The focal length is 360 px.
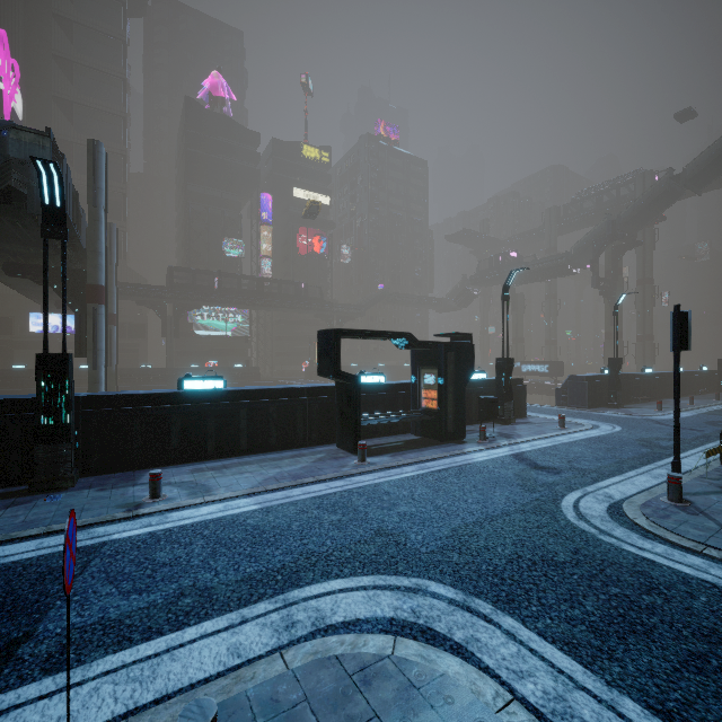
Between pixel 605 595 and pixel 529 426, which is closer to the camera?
pixel 605 595

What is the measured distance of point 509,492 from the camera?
7875 millimetres

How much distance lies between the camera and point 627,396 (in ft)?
79.6

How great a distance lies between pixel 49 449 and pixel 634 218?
59.8m

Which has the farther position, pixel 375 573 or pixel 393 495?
pixel 393 495

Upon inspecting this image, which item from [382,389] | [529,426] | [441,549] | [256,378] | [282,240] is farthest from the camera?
[282,240]

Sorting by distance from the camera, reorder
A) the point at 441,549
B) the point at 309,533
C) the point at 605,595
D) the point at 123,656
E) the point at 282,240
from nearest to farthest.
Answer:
the point at 123,656
the point at 605,595
the point at 441,549
the point at 309,533
the point at 282,240

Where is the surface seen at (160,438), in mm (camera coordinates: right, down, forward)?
(-5417, 2090, 9766)

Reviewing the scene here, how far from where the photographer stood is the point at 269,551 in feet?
17.9

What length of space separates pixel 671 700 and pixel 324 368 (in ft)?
30.2

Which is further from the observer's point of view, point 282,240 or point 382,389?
point 282,240

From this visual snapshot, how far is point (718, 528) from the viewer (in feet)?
19.9

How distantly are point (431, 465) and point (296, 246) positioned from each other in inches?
2553

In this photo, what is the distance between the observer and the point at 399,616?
4066mm

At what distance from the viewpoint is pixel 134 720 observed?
286 cm

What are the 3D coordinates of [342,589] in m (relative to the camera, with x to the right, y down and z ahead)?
(-0.23, 2.87, 4.53)

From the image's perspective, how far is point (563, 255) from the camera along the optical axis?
172 ft

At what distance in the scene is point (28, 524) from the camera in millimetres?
6348

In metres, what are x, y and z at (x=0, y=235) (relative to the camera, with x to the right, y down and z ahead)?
(-14.92, -5.21, 14.95)

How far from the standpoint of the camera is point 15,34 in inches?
1975

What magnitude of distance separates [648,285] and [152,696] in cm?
7361

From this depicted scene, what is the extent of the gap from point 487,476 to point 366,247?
71.1 metres

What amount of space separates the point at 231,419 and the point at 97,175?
1863 cm
